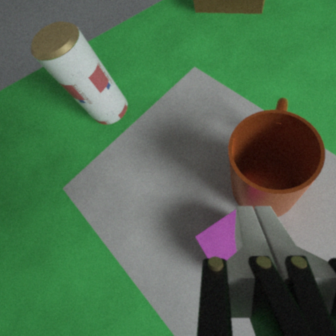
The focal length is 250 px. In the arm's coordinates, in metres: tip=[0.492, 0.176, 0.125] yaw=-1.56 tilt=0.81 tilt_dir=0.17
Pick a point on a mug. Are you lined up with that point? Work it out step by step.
Mug: pixel (274, 158)
Where the gripper would land if lowered vertically: (246, 244)
Error right in the picture: about 0.041 m
Error up in the picture: about 0.094 m
Picture right, in the arm's axes = (cos(yaw), sin(yaw)) = (cos(-1.56), sin(-1.56)) = (0.011, -1.000)
Picture up, in the arm's axes = (-sin(yaw), cos(yaw)) = (1.000, 0.011)
Move = error right * picture right + error up * picture up = 0.041 * (0.011, -1.000) + 0.094 * (1.000, 0.011) = (0.094, -0.040) m
Goal = tip + move = (0.492, 0.176) + (0.094, -0.040) = (0.586, 0.136) m
Length of the move = sqrt(0.094^2 + (-0.040)^2) = 0.102 m
Lined up (within 0.02 m)? 0.102 >= 0.02, so no
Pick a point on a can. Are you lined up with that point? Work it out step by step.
Can: pixel (79, 71)
Where the gripper would land if lowered vertically: (246, 244)
Error right in the picture: about -0.160 m
Error up in the picture: about 0.170 m
Picture right, in the arm's axes = (cos(yaw), sin(yaw)) = (cos(-1.56), sin(-1.56)) = (0.011, -1.000)
Picture up, in the arm's axes = (-sin(yaw), cos(yaw)) = (1.000, 0.011)
Move = error right * picture right + error up * picture up = -0.160 * (0.011, -1.000) + 0.170 * (1.000, 0.011) = (0.168, 0.162) m
Goal = tip + move = (0.492, 0.176) + (0.168, 0.162) = (0.660, 0.338) m
Length of the move = sqrt(0.168^2 + 0.162^2) = 0.233 m
Lined up (within 0.02 m)? 0.233 >= 0.02, so no
